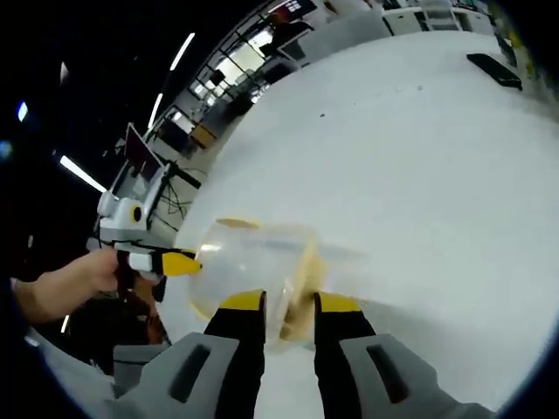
**Judging by depth only, is pixel (328, 195) nearer to the viewer than pixel (335, 309)? Write 1 for yes and 0 for no.**
0

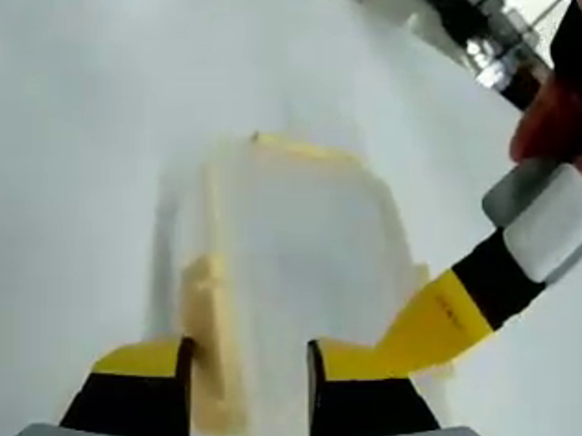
**Judging by depth only, is pixel (518, 350) nearer to the viewer than pixel (440, 96)? Write 1 for yes and 0 for no.**
1

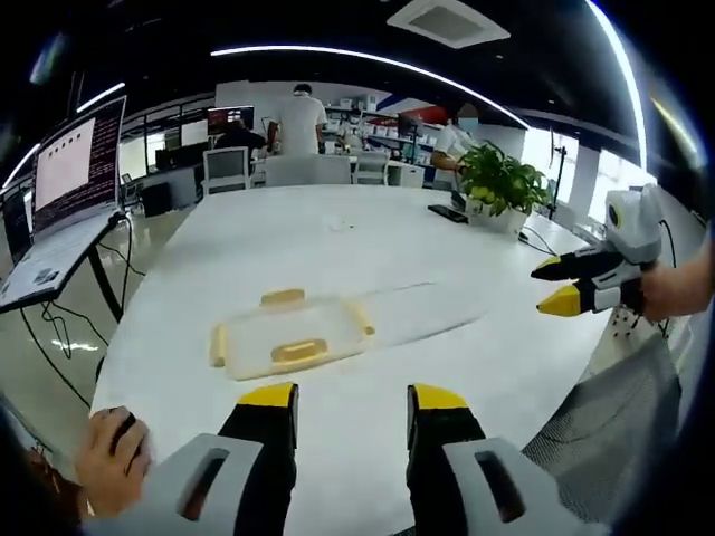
**Judging by depth only, is pixel (534, 415) nearer to the viewer than pixel (184, 176)? Write 1 for yes and 0 for no.**
1

